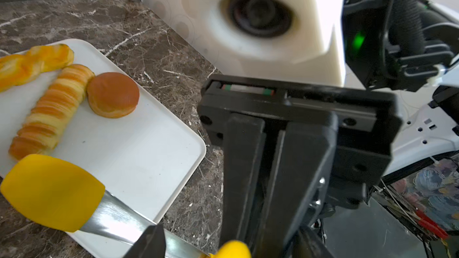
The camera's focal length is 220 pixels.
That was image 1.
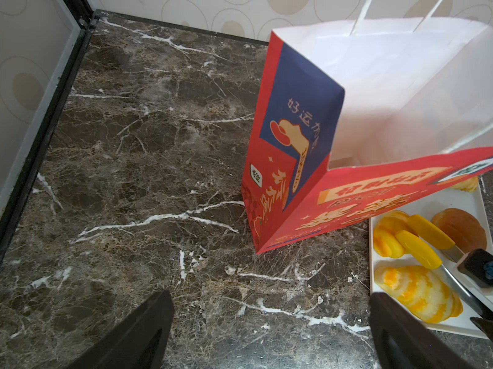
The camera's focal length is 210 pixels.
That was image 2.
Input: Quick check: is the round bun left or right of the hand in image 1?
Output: left
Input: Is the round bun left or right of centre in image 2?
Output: right
